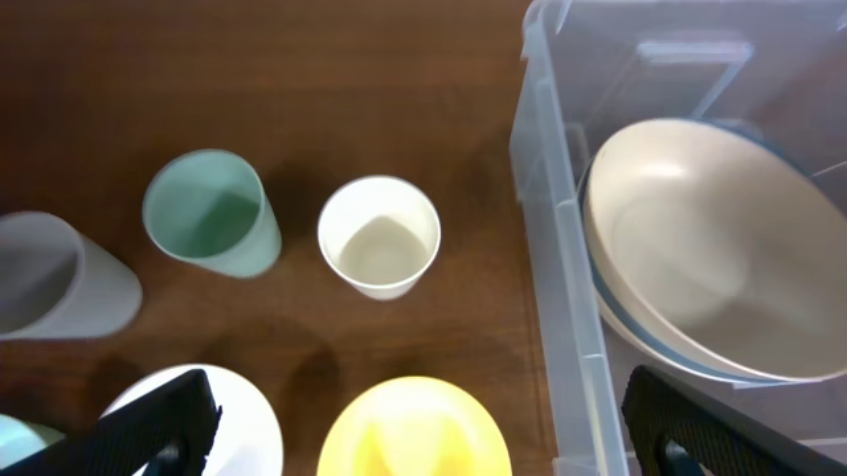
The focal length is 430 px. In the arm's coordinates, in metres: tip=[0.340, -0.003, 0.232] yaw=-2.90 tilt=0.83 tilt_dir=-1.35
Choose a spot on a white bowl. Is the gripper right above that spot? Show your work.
White bowl: at (721, 230)
Spot straight below the gripper: (413, 403)
Error right in the image ≈ 0.263 m
Error up in the image ≈ 0.141 m
Image right, in the arm's axes = (cos(yaw), sin(yaw)) = (cos(-2.90), sin(-2.90)) = (-0.971, -0.239)
Image up, in the arm's axes = (-sin(yaw), cos(yaw)) = (0.239, -0.971)
Move = error right * image right + error up * image up = 0.263 * (-0.971, -0.239) + 0.141 * (0.239, -0.971) = (-0.222, -0.200) m
Goal = tip + move = (0.340, -0.003) + (-0.222, -0.200) = (0.118, -0.203) m
Distance to move = sqrt((-0.222)^2 + (-0.200)^2) = 0.299 m
Lined up (within 0.02 m)? 0.299 >= 0.02, so no
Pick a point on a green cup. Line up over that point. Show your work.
Green cup: at (209, 222)
Spot straight below the gripper: (413, 403)
Error right in the image ≈ -0.163 m
Error up in the image ≈ 0.131 m
Image right, in the arm's axes = (cos(yaw), sin(yaw)) = (cos(-2.90), sin(-2.90)) = (-0.971, -0.239)
Image up, in the arm's axes = (-sin(yaw), cos(yaw)) = (0.239, -0.971)
Move = error right * image right + error up * image up = -0.163 * (-0.971, -0.239) + 0.131 * (0.239, -0.971) = (0.190, -0.088) m
Goal = tip + move = (0.340, -0.003) + (0.190, -0.088) = (0.530, -0.091) m
Distance to move = sqrt(0.190^2 + (-0.088)^2) = 0.209 m
Lined up already (within 0.02 m)? 0.209 >= 0.02, so no
